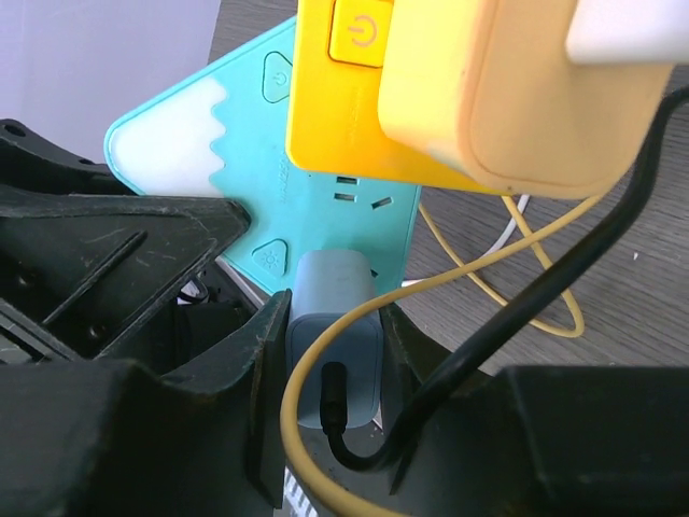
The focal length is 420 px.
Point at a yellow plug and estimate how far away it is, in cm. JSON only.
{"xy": [484, 92], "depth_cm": 6.0}
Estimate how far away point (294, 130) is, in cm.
10.4
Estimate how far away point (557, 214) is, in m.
0.209
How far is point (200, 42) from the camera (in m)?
0.545
